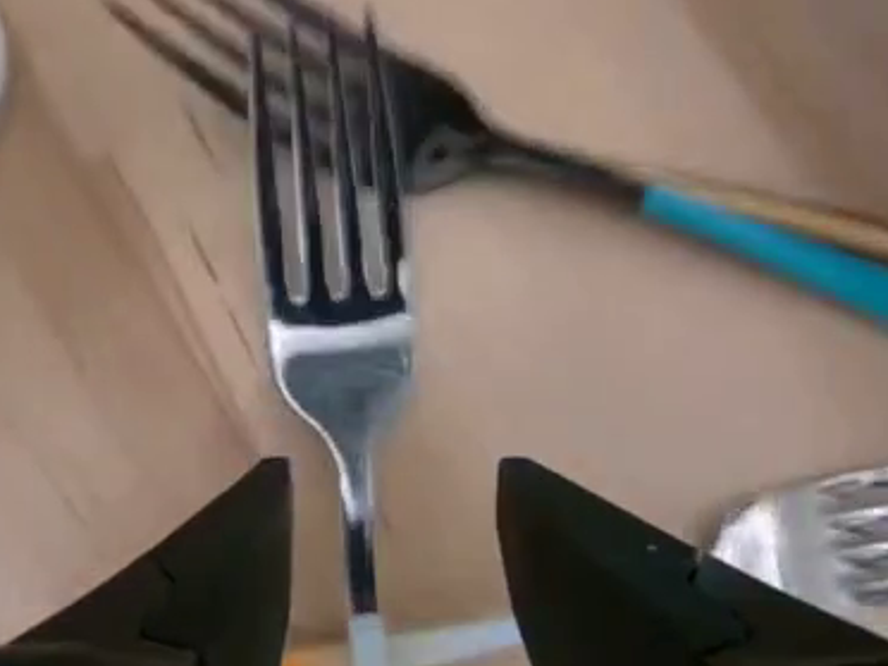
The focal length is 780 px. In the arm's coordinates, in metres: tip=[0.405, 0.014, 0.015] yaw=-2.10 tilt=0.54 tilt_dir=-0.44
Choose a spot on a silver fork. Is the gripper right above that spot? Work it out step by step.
Silver fork: pixel (340, 349)
Spot straight below the gripper: (402, 487)
Error right in the picture: about -0.010 m
Error up in the picture: about 0.023 m
Picture right, in the arm's axes = (cos(yaw), sin(yaw)) = (cos(-2.10), sin(-2.10)) = (-0.505, -0.863)
Picture up, in the arm's axes = (-sin(yaw), cos(yaw)) = (0.863, -0.505)
Move = error right * picture right + error up * picture up = -0.010 * (-0.505, -0.863) + 0.023 * (0.863, -0.505) = (0.025, -0.003) m
Target = tip + move = (0.405, 0.014) + (0.025, -0.003) = (0.430, 0.011) m
Length of the move = sqrt(0.025^2 + (-0.003)^2) = 0.025 m
Lined up (within 0.02 m)? 0.025 >= 0.02, so no
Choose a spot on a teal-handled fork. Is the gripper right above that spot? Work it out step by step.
Teal-handled fork: pixel (817, 242)
Spot straight below the gripper: (402, 487)
Error right in the picture: about 0.073 m
Error up in the picture: about 0.042 m
Picture right, in the arm's axes = (cos(yaw), sin(yaw)) = (cos(-2.10), sin(-2.10)) = (-0.505, -0.863)
Picture up, in the arm's axes = (-sin(yaw), cos(yaw)) = (0.863, -0.505)
Move = error right * picture right + error up * picture up = 0.073 * (-0.505, -0.863) + 0.042 * (0.863, -0.505) = (-0.001, -0.084) m
Target = tip + move = (0.405, 0.014) + (-0.001, -0.084) = (0.404, -0.070) m
Length of the move = sqrt((-0.001)^2 + (-0.084)^2) = 0.084 m
Lined up (within 0.02 m)? 0.084 >= 0.02, so no
